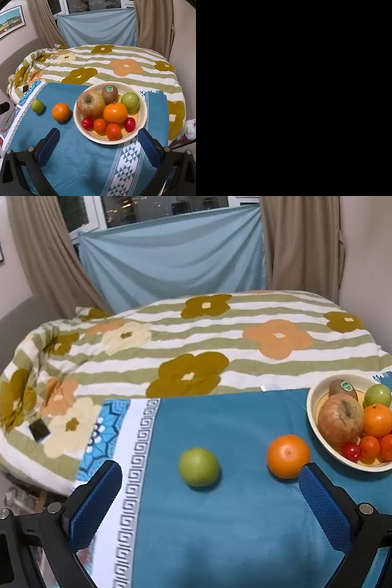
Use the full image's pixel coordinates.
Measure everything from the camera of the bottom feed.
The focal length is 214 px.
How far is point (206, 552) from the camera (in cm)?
21.2
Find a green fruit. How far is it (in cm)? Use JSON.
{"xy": [199, 467], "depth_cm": 24.7}
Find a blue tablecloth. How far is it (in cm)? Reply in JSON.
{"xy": [233, 537], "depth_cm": 22.3}
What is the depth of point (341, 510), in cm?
6.3
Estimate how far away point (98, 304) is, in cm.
133.9
